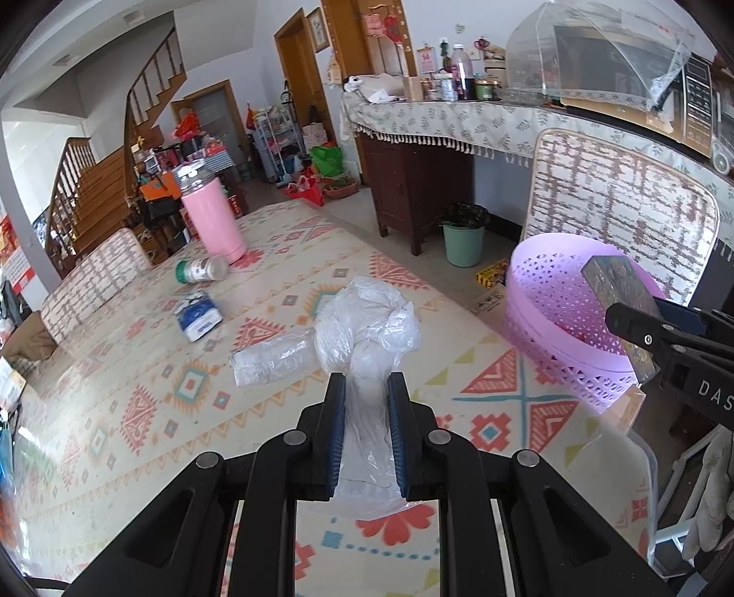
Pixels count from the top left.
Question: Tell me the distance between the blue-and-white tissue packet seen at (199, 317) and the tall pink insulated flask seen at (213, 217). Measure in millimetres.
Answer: 174

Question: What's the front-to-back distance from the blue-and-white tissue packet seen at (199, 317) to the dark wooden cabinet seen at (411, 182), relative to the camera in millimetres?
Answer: 1074

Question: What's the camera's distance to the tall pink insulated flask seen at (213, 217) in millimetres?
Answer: 399

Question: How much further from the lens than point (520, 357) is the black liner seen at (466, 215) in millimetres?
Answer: 1235

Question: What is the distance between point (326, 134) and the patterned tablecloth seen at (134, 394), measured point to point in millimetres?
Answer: 3643

